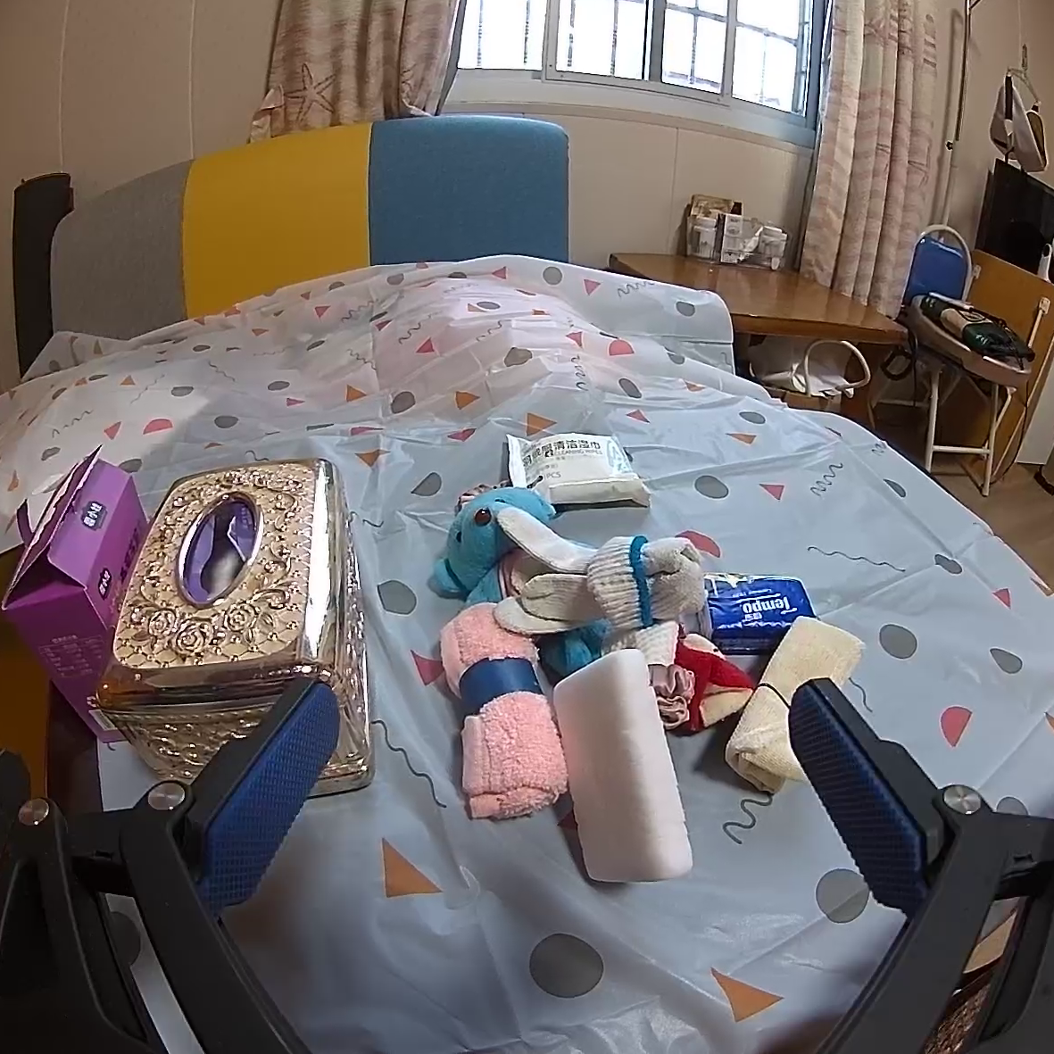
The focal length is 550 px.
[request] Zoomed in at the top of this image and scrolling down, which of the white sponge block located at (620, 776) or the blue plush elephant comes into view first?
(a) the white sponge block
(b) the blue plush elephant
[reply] b
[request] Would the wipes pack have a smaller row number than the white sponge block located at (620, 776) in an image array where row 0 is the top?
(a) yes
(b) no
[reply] a
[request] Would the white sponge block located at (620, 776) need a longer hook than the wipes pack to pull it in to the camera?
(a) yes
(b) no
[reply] b
